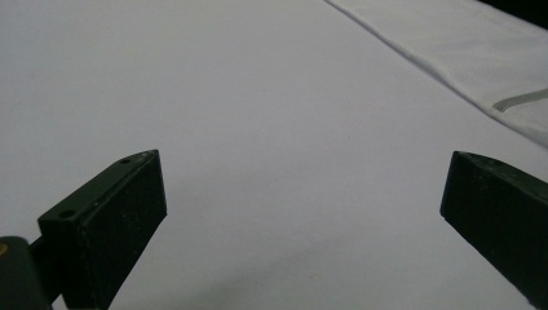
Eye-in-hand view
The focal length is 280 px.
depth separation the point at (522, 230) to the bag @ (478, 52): 33.3 cm
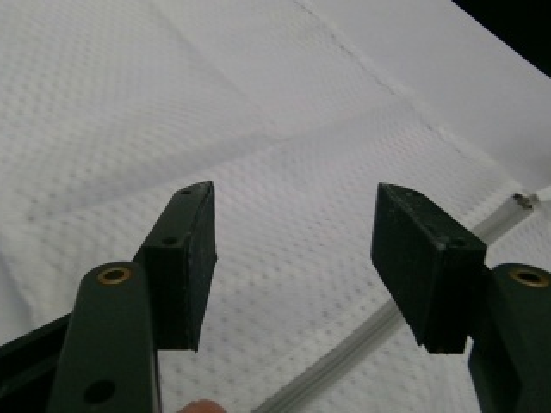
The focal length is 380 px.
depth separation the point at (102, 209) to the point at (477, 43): 25.1 cm
